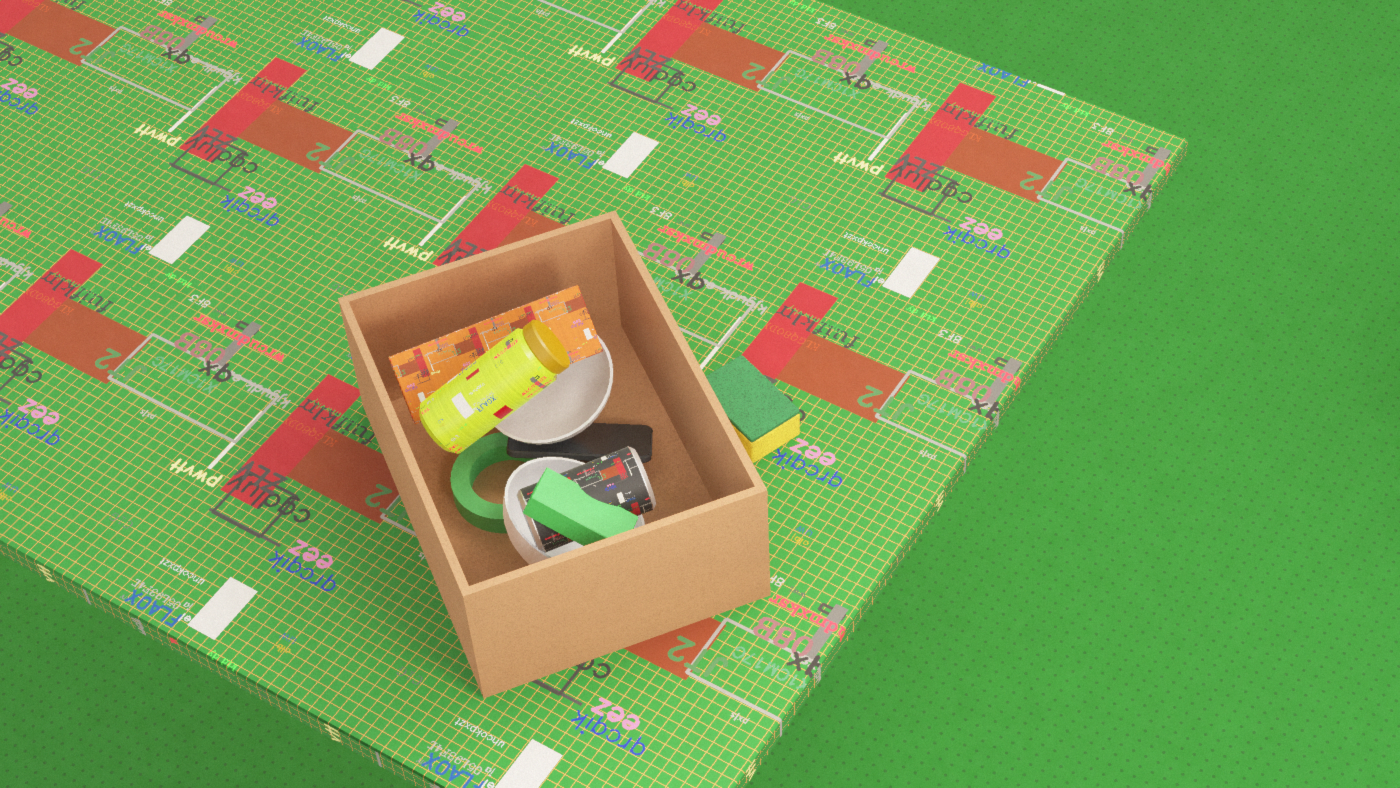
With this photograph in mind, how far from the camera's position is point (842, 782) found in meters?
3.247

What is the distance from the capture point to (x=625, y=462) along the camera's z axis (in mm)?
2280

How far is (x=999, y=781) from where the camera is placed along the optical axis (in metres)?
3.238

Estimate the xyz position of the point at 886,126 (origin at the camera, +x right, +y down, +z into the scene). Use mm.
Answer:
(217, -312, 2770)

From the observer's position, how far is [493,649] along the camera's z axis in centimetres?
223.4

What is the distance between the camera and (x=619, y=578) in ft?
7.316

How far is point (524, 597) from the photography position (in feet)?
7.196

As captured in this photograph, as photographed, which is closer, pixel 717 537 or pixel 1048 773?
pixel 717 537

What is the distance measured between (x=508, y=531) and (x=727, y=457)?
225mm

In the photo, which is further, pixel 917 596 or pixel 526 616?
pixel 917 596

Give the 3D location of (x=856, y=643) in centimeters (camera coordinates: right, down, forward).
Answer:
(22.3, 35.6, 339.2)

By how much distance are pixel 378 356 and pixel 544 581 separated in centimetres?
40.1

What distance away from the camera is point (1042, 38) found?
4197mm

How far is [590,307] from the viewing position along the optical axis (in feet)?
8.342

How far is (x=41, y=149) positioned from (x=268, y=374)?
476 mm

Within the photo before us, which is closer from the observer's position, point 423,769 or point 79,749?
point 423,769

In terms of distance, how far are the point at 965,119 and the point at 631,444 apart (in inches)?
24.86
